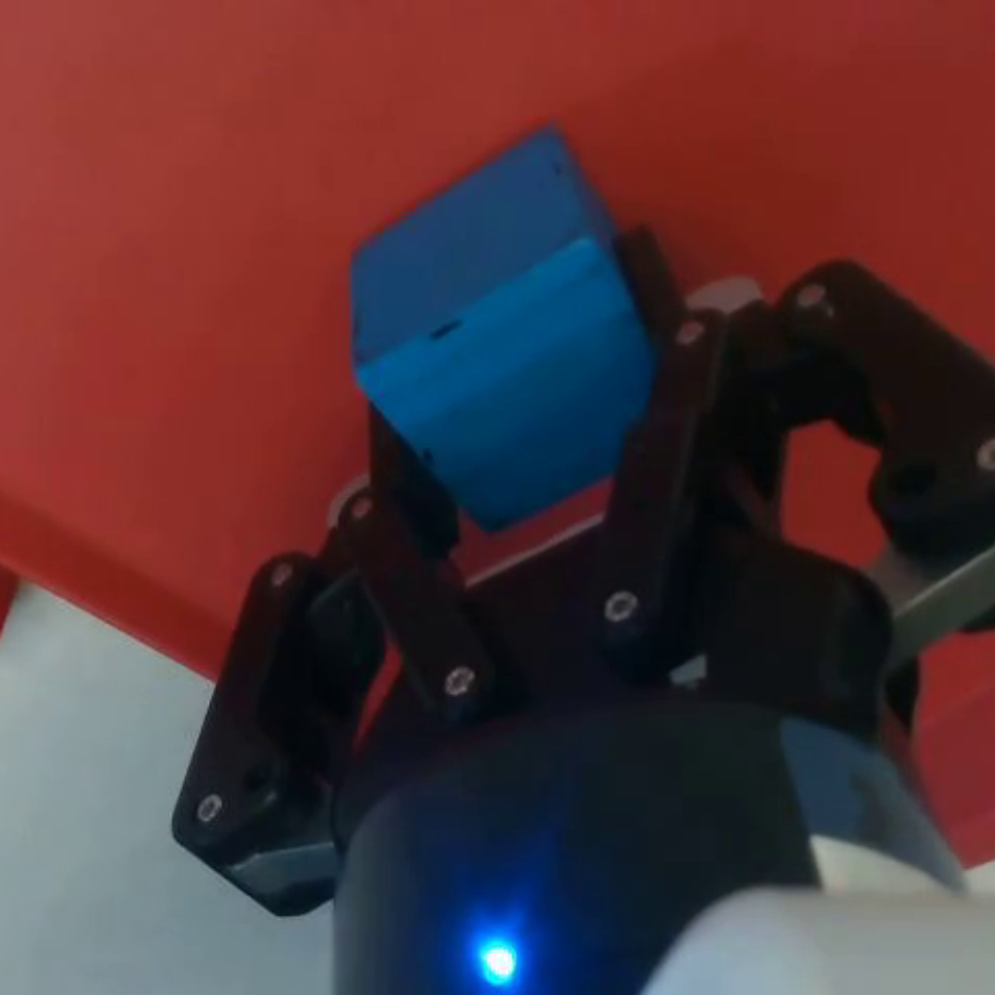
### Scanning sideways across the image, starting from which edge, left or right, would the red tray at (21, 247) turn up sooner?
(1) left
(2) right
1

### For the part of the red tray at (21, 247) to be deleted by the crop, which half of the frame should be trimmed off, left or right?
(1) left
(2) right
1

